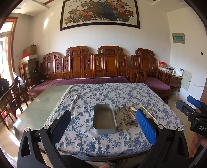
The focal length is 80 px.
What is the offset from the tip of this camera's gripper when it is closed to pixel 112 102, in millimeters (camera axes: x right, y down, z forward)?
(75, 83, 521)

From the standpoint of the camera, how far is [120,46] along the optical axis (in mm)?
1508

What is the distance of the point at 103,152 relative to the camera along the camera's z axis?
281mm

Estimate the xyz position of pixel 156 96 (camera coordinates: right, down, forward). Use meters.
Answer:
(0.559, 0.086, 0.703)

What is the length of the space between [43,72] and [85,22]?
1.541 metres

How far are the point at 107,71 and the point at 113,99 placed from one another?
3.348ft

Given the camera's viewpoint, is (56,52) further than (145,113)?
Yes

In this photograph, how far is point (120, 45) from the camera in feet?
4.912

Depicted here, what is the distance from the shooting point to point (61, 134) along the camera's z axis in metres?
0.076

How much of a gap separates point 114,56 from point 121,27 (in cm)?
72.0

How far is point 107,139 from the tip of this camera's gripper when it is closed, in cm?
31.8

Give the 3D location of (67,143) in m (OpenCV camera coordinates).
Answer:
(-0.189, 0.288, 0.306)

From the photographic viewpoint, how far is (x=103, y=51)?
59.33 inches

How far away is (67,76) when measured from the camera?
1.611 m

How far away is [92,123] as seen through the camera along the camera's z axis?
0.451m

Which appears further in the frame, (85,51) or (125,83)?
(85,51)

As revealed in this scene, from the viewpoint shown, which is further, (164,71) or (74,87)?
(164,71)

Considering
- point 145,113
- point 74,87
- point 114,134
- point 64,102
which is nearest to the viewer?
point 114,134

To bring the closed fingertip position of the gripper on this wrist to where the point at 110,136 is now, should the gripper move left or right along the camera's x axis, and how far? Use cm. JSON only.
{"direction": "right", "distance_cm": 3.8}

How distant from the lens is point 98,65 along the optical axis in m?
1.581

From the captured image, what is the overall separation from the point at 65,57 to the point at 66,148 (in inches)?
67.48

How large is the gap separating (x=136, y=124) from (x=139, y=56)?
1551 mm

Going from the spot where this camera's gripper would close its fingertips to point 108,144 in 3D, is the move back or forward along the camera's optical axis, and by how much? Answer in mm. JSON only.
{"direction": "forward", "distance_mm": 190}

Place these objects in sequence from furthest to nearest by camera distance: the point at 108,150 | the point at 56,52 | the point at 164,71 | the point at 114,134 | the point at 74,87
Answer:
the point at 56,52 → the point at 164,71 → the point at 74,87 → the point at 114,134 → the point at 108,150

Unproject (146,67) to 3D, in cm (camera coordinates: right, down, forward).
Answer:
(97.6, -46.1, 157.7)

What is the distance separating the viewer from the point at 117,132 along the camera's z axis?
0.387 metres

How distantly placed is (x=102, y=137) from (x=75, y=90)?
0.623 meters
